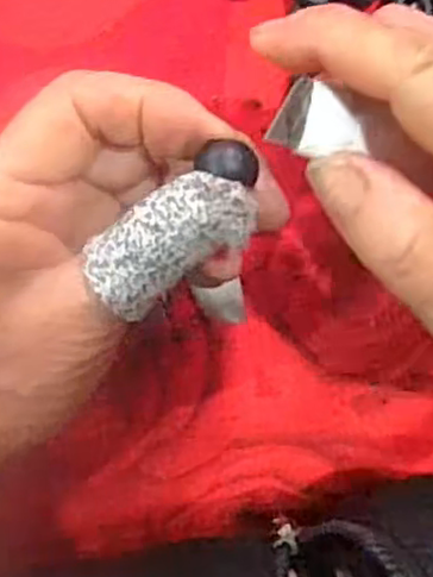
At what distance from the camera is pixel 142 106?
0.190 m

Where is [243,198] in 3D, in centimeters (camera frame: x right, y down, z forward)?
(0.6, -2.2, 18.5)

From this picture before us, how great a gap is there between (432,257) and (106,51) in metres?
0.132

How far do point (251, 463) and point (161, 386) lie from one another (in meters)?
0.040

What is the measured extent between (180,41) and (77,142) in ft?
0.260

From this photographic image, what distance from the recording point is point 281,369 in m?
0.277

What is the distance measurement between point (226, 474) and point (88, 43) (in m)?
0.155

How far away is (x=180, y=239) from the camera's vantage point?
0.191 m

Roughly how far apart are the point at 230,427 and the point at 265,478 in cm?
2.1

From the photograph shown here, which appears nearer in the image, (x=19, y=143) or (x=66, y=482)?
(x=19, y=143)

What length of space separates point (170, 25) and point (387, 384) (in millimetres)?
141

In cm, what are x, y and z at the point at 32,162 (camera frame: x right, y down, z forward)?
(-4.6, -3.1, 18.9)

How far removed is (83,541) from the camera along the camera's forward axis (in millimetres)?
301

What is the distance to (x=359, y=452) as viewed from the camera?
282mm

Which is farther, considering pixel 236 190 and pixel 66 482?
pixel 66 482

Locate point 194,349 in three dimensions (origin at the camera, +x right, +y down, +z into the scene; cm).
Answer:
(-0.8, 2.0, 27.7)

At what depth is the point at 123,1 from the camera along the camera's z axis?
0.250 metres

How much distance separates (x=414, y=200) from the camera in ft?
0.606

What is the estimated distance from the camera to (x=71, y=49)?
0.833ft

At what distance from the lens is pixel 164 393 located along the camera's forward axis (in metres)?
0.282
